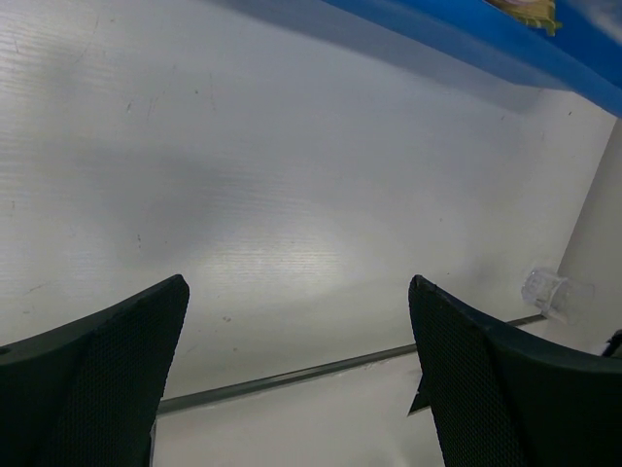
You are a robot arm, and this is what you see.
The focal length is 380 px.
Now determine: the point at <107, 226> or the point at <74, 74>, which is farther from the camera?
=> the point at <107, 226>
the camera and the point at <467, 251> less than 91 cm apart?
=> yep
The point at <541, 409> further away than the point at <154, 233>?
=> nope
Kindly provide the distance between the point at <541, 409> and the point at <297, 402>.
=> approx. 44.5 cm
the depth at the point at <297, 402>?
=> approx. 46.8 cm
